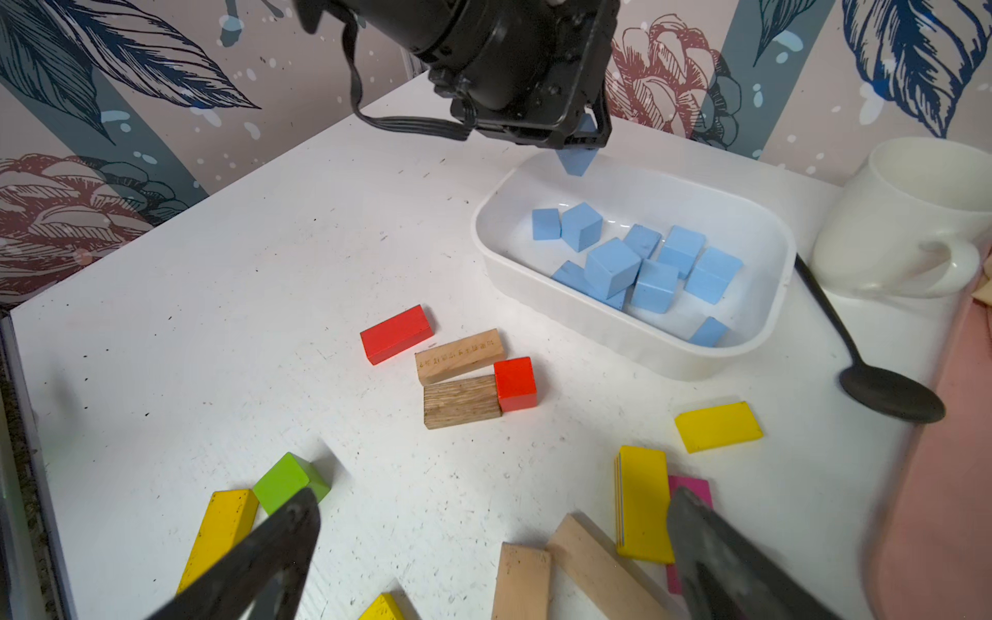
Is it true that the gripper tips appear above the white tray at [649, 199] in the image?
no
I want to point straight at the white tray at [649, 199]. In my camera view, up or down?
up
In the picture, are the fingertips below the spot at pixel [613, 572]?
no
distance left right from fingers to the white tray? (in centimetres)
right 15.2
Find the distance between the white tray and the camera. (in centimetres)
34.7
